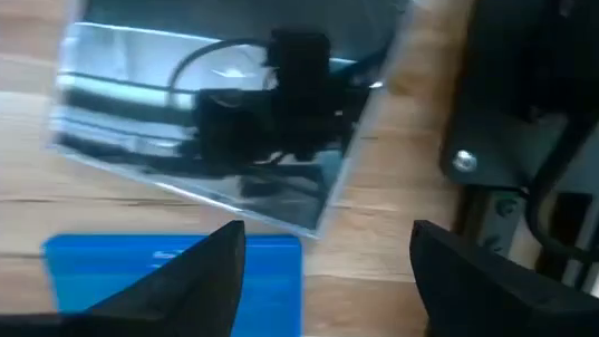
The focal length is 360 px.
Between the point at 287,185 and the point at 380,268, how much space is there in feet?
0.24

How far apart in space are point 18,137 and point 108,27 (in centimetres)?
7.4

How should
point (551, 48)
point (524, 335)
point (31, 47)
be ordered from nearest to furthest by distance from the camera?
point (524, 335)
point (551, 48)
point (31, 47)

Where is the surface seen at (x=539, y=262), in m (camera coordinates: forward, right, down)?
(0.201, 0.134, 0.053)

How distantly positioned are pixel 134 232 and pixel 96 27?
0.10 metres

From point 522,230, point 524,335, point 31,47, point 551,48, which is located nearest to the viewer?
point 524,335

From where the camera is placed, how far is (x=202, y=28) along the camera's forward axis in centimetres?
16.6

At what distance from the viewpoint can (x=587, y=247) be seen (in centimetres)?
18.1

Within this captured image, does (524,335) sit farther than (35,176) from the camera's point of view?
No

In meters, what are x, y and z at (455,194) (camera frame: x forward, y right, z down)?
(0.193, 0.083, 0.014)

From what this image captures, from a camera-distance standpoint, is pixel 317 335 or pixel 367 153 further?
pixel 317 335

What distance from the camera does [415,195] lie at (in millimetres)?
193

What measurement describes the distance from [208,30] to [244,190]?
0.262 ft

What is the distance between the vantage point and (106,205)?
0.625ft

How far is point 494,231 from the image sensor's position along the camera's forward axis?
0.567 ft

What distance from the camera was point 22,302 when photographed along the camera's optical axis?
0.21 m

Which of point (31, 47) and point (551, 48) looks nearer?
point (551, 48)

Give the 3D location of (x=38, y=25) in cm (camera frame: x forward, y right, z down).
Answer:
(16.4, -12.1, -6.6)

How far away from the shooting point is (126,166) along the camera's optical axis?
0.18 metres

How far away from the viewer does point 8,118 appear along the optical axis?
0.18 meters

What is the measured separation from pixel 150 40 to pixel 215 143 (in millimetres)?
56

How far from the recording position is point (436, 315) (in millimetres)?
88

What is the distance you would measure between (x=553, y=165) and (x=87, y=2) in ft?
0.72
